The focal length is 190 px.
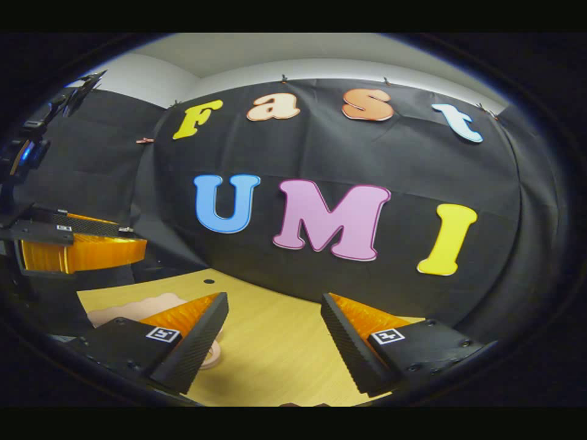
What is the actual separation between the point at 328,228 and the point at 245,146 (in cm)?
47.6

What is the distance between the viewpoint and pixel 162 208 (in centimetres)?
67.6

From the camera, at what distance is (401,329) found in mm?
67

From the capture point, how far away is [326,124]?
0.55 metres

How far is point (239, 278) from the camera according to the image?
78.3 cm

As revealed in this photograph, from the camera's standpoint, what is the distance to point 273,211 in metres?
0.68

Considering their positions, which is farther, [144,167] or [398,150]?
[144,167]

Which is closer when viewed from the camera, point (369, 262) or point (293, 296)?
point (369, 262)

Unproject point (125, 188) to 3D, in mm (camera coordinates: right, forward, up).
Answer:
(-784, 574, 201)

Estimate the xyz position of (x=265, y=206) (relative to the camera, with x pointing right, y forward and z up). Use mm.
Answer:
(-102, 686, 56)

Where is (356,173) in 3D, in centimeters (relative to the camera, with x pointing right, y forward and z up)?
(20.5, 55.1, 17.0)

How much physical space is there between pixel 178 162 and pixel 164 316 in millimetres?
808

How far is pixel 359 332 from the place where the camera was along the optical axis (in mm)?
79

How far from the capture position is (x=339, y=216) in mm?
595

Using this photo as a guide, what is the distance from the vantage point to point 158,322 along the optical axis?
0.07 metres

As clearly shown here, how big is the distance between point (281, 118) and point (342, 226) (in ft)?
1.66

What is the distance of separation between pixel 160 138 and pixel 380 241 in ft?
3.43

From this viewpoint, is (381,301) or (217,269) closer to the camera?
(381,301)

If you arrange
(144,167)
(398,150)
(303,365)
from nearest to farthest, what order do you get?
(303,365)
(398,150)
(144,167)

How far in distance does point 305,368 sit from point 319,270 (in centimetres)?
40.7

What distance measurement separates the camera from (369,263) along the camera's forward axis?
1.906ft

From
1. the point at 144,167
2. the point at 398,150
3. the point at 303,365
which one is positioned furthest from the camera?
the point at 144,167

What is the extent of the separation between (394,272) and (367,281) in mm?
105
